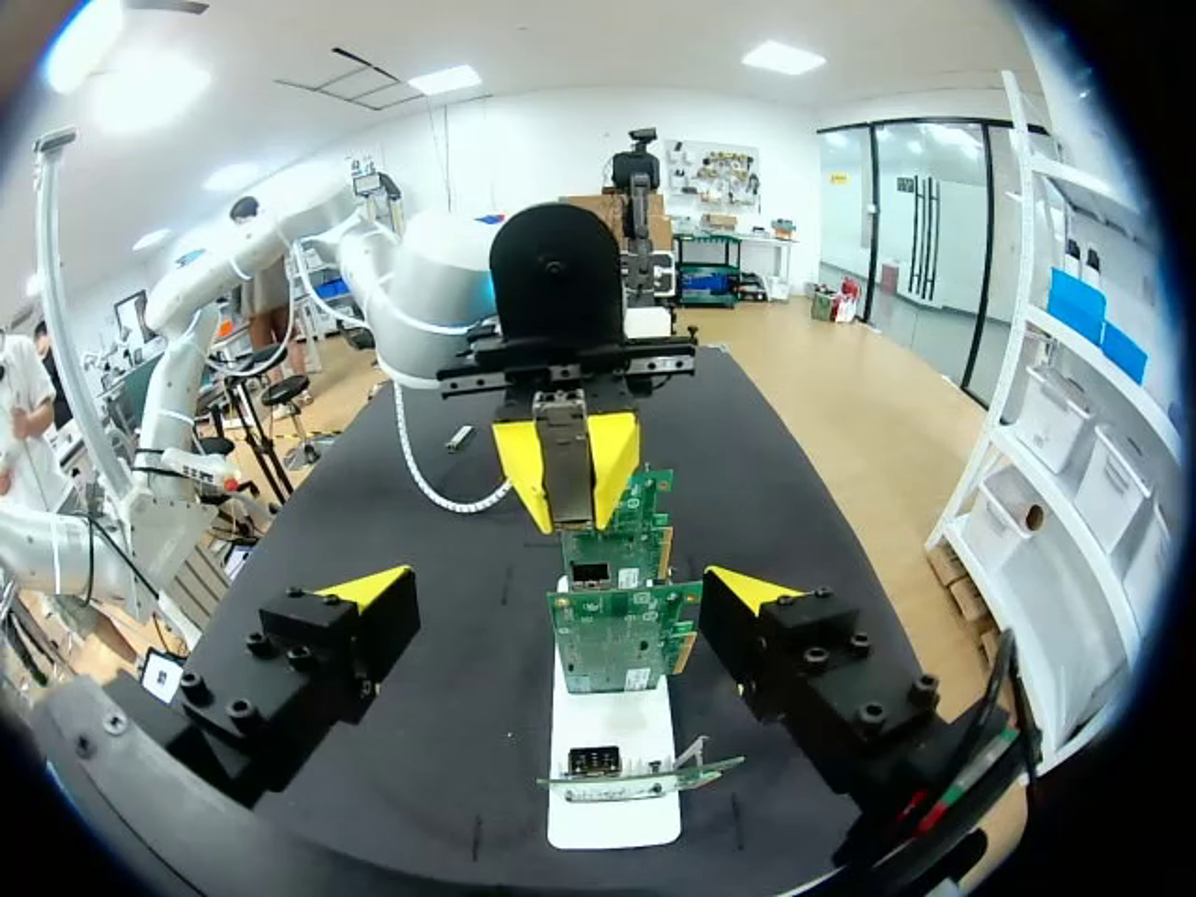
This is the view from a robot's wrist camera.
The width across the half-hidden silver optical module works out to 16mm.
